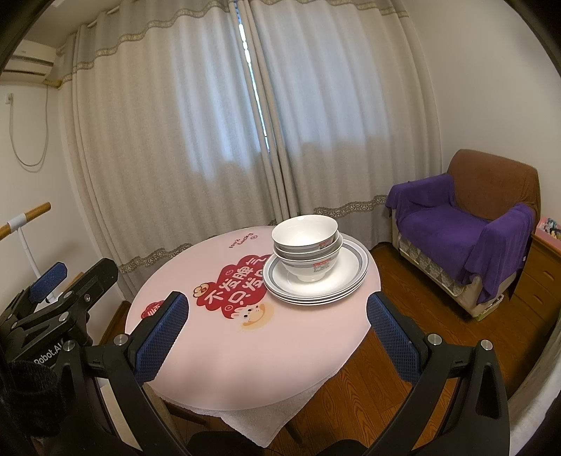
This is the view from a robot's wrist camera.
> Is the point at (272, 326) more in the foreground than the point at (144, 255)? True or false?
true
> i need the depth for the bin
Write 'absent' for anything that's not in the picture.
absent
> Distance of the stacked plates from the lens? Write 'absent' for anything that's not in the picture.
359 millimeters
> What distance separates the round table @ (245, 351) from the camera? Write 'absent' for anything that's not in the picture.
279 millimeters
